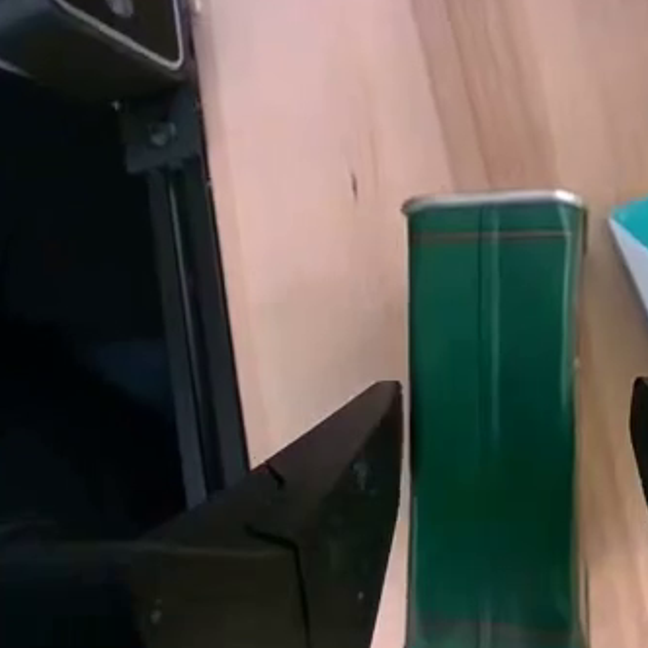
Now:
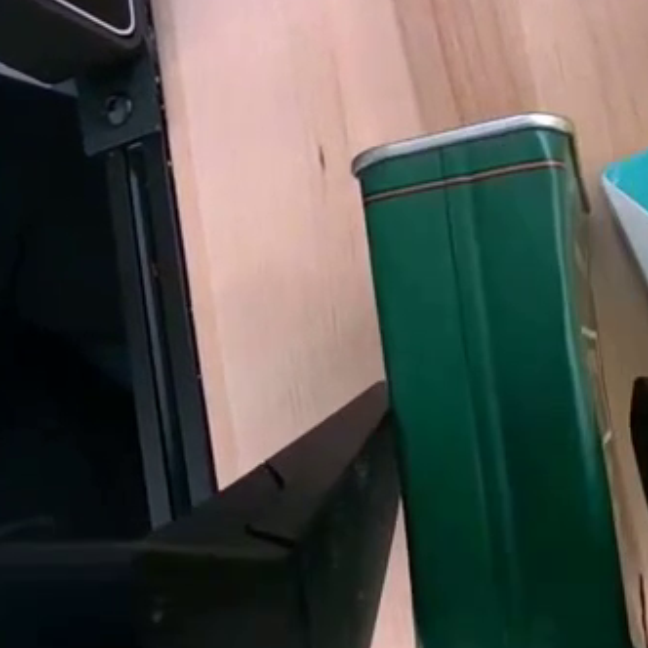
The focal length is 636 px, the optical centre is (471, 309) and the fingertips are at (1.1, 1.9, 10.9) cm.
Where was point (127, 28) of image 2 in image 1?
[177, 62]
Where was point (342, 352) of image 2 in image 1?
[361, 348]
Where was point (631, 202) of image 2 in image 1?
[634, 241]
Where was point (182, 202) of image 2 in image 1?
[220, 219]
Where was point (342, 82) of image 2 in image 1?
[375, 120]
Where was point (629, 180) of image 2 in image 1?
[633, 222]
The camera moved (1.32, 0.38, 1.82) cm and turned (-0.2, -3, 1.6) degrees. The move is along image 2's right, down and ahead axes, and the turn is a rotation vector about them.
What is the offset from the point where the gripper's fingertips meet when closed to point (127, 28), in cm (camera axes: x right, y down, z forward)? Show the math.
Match in image 1: (177, 62)
Lens distortion: small
With the camera's turn undone = (177, 62) rotated by (0.2, 3, -1.6) degrees = (210, 73)
Parallax in x = 210 − 127 = 83 px
Pixels from centre = 210 − 471 = -261 px
Depth = (focal length × move right − pixels from centre × move ahead) / parallax = (636 × 1.32 − (-261) × 1.82) / 83 = (839.52 − (-475.02)) / 83 = 1314.54 / 83 = 15.8 cm
Right of the camera = (x − centre x) × depth / focal length = (127 − 471) × 15.8 / 636 = -8.5 cm
Down from the camera = (y − centre y) × depth / focal length = (28 − 309) × 15.8 / 636 = -7.0 cm
Offset = (right, down, depth) − fingertips = (-8.5, -7.0, 15.8) − (1.1, 1.9, 10.9) = (-9.6, -8.9, 4.9) cm
Is that point where the fingertips would close? no
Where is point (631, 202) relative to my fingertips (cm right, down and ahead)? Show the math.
Match in image 1: (634, 241)
Lens distortion: small
With the camera's turn undone = (634, 241) rotated by (0.2, 3, -1.6) degrees = (668, 233)
Parallax in x = 668 − 631 = 37 px
Pixels from centre = 668 − 471 = 197 px
Depth = (focal length × move right − pixels from centre × move ahead) / parallax = (636 × 1.32 − 197 × 1.82) / 37 = (839.52 − 358.54) / 37 = 480.98 / 37 = 13.0 cm
Right of the camera = (x − centre x) × depth / focal length = (631 − 471) × 13.0 / 636 = 3.3 cm
Down from the camera = (y − centre y) × depth / focal length = (202 − 309) × 13.0 / 636 = -2.2 cm
Offset = (right, down, depth) − fingertips = (3.3, -2.2, 13.0) − (1.1, 1.9, 10.9) = (2.2, -4.1, 2.1) cm
Is that point where the fingertips would close? no
